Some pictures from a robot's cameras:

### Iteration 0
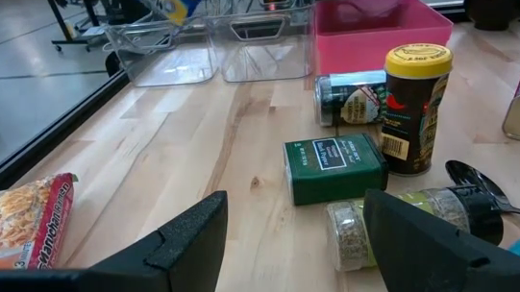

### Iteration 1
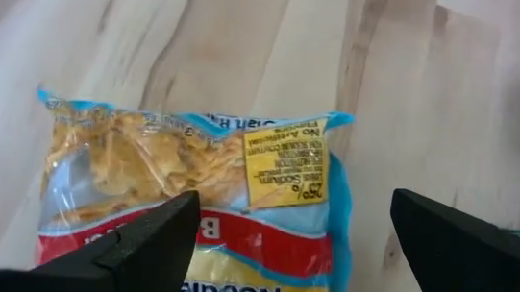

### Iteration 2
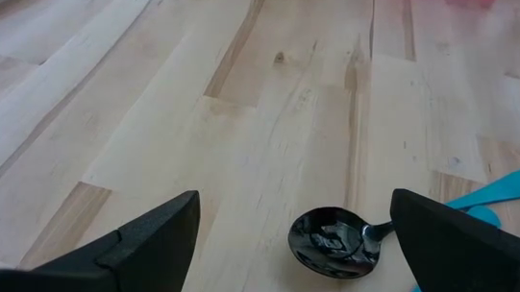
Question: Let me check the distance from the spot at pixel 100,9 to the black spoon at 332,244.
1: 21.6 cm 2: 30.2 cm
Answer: 2

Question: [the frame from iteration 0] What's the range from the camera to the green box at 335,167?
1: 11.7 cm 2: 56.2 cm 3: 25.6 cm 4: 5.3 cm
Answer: 3

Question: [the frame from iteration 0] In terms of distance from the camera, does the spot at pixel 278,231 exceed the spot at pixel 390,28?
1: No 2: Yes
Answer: 1

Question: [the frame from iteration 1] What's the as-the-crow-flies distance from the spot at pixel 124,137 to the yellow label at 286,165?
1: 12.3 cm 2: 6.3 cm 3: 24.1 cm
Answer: 2

